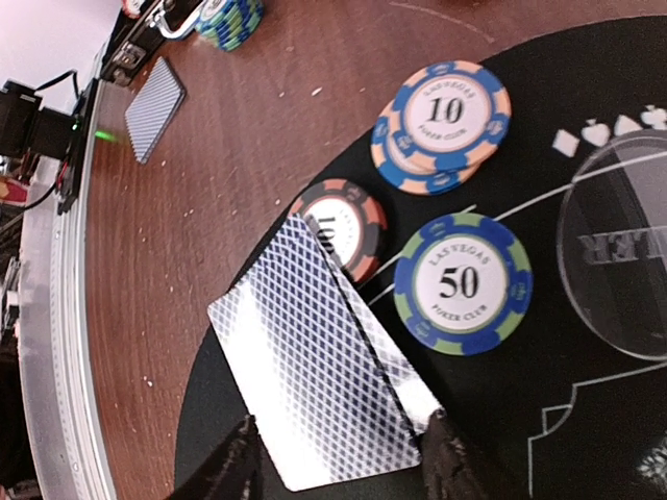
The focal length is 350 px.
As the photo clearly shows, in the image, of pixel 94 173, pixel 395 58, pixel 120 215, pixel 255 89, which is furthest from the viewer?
pixel 94 173

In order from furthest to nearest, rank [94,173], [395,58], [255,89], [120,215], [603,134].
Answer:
[94,173], [120,215], [255,89], [395,58], [603,134]

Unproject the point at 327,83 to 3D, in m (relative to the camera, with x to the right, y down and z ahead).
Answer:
(-0.005, -0.071, 0.143)

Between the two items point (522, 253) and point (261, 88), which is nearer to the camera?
point (522, 253)

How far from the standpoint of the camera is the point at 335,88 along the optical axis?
14.0 centimetres

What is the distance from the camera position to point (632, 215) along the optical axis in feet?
0.236

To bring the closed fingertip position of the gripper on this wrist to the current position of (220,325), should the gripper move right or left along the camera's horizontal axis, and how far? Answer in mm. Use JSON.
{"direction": "left", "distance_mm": 54}

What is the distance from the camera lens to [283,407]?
0.124 m

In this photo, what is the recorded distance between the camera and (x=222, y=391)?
147 millimetres

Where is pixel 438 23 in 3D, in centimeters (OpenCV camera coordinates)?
(4.0, -8.9, 11.8)

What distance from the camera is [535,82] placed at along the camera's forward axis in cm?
9.3

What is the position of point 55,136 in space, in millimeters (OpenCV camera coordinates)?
(-349, -136, 325)

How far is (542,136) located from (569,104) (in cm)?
1.5

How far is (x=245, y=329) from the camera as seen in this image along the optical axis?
139 mm

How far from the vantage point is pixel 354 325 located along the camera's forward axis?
111mm

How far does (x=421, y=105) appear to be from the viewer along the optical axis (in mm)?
107

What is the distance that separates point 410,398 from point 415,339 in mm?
19

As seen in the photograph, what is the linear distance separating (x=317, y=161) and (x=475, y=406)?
10.6cm

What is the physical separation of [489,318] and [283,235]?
7.8cm

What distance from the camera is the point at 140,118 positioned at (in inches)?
9.73

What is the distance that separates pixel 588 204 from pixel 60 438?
1.763ft

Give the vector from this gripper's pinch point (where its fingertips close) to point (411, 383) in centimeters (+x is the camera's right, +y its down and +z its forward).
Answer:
(2.0, -1.3, 0.8)

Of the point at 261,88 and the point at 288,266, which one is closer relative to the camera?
the point at 288,266

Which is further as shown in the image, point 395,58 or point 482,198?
point 395,58

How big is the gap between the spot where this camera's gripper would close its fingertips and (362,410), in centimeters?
1.6

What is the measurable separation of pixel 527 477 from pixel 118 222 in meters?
0.296

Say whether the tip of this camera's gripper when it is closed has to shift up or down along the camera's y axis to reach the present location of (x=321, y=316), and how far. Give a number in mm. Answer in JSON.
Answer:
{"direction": "up", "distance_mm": 31}
